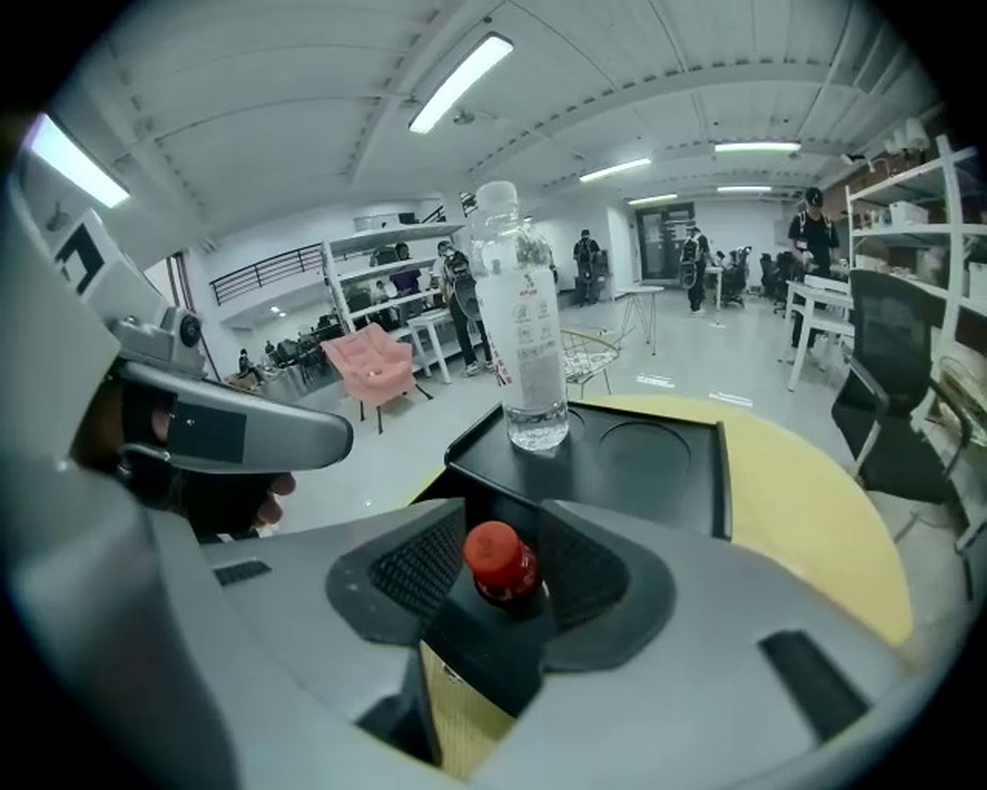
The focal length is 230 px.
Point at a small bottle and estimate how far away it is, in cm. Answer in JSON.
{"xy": [512, 270], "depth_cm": 15.5}
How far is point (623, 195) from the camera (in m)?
4.24
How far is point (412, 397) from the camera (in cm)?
259.0
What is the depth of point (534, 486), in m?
0.19
